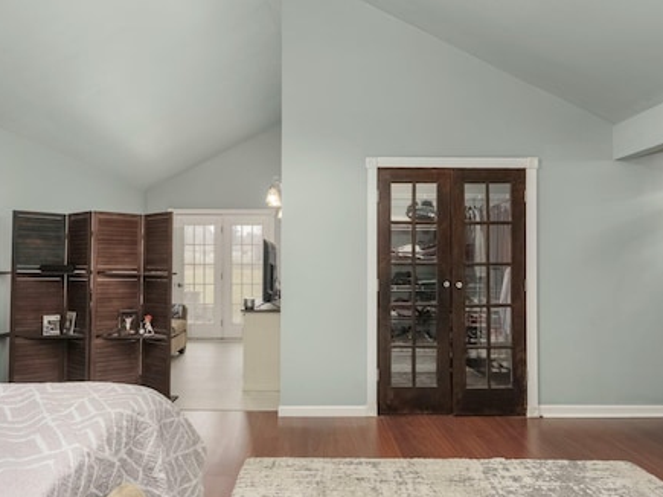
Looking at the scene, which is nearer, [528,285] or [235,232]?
[528,285]

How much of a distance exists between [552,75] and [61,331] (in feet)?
14.2

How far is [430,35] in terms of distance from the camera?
4204 mm

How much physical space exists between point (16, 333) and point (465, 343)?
3.55 meters

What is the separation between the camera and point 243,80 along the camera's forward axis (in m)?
5.70

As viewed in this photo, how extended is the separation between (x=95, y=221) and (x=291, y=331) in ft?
5.84

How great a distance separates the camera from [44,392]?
1787mm

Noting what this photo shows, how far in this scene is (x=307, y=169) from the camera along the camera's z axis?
4057mm

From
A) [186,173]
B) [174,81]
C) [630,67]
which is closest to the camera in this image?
[630,67]

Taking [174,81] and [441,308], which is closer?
[441,308]

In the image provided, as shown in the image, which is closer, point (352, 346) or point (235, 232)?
point (352, 346)

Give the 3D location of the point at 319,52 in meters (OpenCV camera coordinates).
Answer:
(-0.10, -1.56, 4.13)

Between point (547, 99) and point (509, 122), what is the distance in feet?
1.18

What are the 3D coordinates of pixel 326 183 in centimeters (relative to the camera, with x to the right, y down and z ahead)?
(-4, -51, 407)

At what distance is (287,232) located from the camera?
4.02 metres

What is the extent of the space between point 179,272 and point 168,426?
261 inches

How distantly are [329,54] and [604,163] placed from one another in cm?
237

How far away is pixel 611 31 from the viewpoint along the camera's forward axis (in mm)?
3194

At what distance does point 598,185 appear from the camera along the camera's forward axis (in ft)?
13.9

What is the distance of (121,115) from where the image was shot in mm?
5065

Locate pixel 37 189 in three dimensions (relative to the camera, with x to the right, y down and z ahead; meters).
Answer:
(-2.87, -0.57, 4.88)

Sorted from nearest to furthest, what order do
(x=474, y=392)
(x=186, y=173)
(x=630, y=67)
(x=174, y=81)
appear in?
(x=630, y=67)
(x=474, y=392)
(x=174, y=81)
(x=186, y=173)

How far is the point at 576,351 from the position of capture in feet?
13.6
